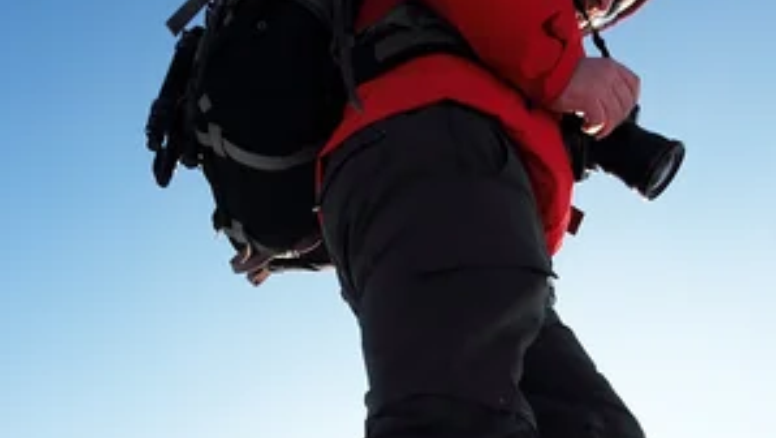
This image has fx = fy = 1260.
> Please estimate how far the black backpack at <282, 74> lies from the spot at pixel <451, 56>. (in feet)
0.7
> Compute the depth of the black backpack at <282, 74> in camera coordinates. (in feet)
4.9
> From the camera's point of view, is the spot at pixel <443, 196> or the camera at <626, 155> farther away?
camera at <626, 155>
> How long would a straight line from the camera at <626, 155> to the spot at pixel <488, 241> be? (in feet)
1.2
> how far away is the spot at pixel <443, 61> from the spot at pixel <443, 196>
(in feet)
0.6
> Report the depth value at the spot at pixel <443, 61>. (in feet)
4.9
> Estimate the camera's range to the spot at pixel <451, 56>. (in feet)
4.9
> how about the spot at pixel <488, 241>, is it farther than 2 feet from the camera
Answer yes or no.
Yes
